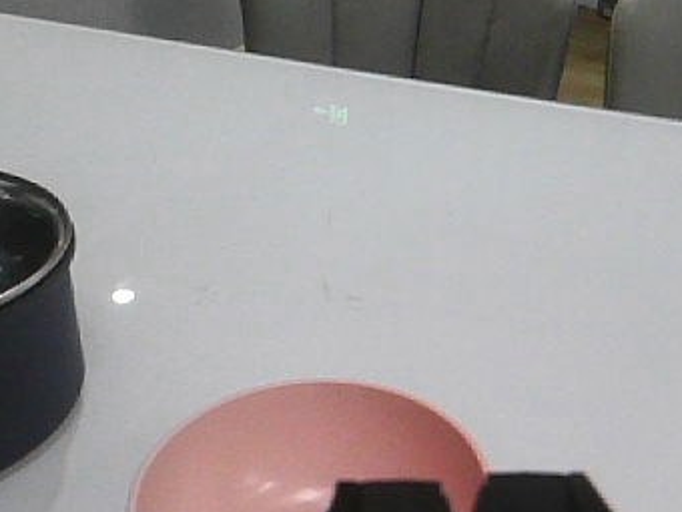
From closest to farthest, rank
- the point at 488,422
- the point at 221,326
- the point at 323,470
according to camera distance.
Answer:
the point at 323,470 → the point at 488,422 → the point at 221,326

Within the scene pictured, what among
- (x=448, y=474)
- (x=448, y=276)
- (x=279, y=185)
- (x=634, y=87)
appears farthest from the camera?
(x=634, y=87)

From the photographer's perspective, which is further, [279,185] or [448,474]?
[279,185]

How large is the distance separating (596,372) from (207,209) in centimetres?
30.7

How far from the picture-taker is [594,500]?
0.104 m

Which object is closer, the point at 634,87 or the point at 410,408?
the point at 410,408

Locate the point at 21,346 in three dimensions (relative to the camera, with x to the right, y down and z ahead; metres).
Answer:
(-0.137, 0.039, 0.444)

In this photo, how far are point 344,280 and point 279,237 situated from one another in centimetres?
7.2

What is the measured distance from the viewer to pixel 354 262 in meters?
0.641

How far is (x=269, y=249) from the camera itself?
2.157 ft

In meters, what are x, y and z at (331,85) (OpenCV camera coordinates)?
(-0.008, -0.159, 0.935)

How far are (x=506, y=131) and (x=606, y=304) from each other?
0.918 ft

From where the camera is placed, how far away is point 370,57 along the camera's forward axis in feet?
4.895

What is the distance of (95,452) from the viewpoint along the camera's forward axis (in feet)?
1.573

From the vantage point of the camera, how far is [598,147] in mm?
811

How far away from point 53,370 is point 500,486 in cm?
39.6

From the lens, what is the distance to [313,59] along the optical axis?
1.479 meters

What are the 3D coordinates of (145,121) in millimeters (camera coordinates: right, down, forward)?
(-161, -112, 850)

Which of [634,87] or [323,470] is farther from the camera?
[634,87]

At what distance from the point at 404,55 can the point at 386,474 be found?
3.710ft

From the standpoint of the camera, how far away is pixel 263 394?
1.388 ft

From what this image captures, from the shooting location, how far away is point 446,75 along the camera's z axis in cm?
144.8

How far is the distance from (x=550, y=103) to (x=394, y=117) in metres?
0.152
